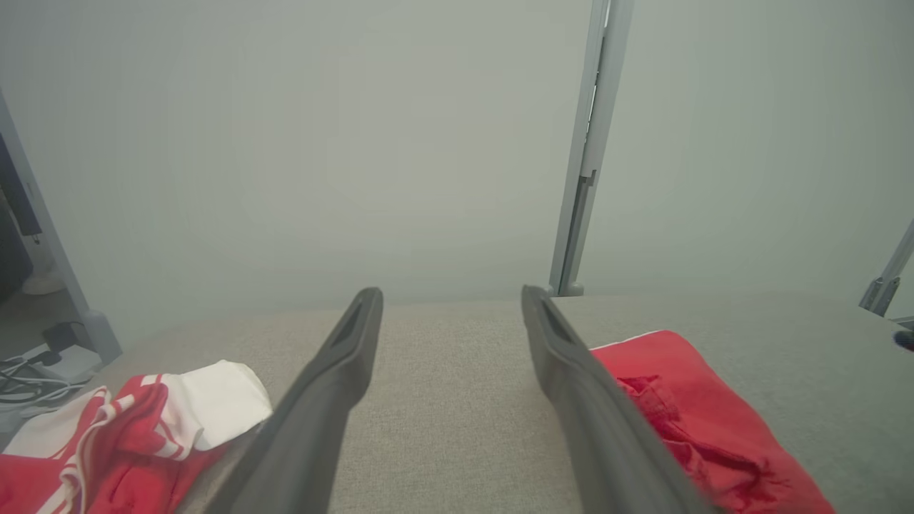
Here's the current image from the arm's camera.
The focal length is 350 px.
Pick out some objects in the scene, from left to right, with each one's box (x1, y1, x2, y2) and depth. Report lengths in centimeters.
1. red and white cloth: [0, 361, 272, 514]; 20.4 cm
2. red cloth: [0, 376, 226, 514]; 20.7 cm
3. white power strip: [22, 344, 102, 383]; 86.1 cm
4. red cloth: [592, 331, 834, 513]; 20.4 cm

